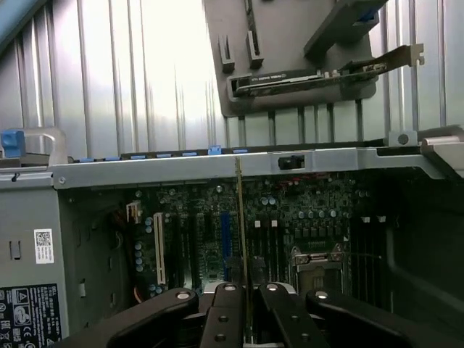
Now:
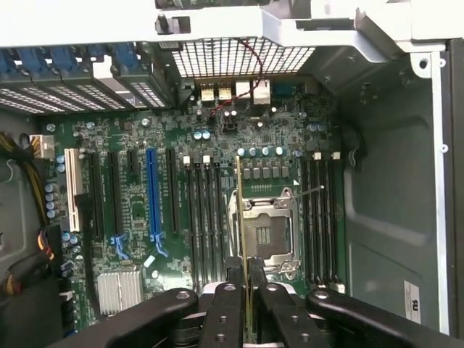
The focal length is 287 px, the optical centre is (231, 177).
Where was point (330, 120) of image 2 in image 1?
[375, 186]
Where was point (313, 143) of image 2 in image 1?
[360, 205]
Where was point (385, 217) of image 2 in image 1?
[429, 279]
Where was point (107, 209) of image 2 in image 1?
[186, 263]
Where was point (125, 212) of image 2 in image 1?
[201, 265]
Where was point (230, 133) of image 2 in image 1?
[290, 197]
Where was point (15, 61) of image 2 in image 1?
hidden
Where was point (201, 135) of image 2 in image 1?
[268, 202]
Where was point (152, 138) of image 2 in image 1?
[225, 203]
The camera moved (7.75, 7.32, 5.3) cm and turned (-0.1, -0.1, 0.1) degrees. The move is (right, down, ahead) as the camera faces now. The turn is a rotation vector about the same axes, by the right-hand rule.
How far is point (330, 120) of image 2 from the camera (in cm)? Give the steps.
In image 1: (375, 186)
Lens distortion: small
Corrected for the turn = (375, 186) rotated by (0.1, 0.1, -0.1) degrees = (376, 185)
Parallax in y = 185 − 120 = 65 px
Pixels from centre = 185 − 177 = 8 px
Depth = (focal length × move down − pixels from centre × move ahead) / parallax = (287 × 7.32 − 8 × 5.3) / 65 = (2100.84 − 42.4) / 65 = 2058.44 / 65 = 31.7 cm
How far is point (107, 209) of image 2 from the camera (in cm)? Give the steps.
In image 1: (186, 263)
Lens distortion: small
Corrected for the turn = (186, 263) rotated by (0.1, 0.1, -0.1) degrees = (187, 263)
Parallax in x = 187 − 107 = 80 px
Pixels from centre = 187 − 231 = -44 px
Depth = (focal length × move right − pixels from centre × move ahead) / parallax = (287 × 7.75 − (-44) × 5.3) / 80 = (2224.25 − (-233.2)) / 80 = 2457.45 / 80 = 30.7 cm
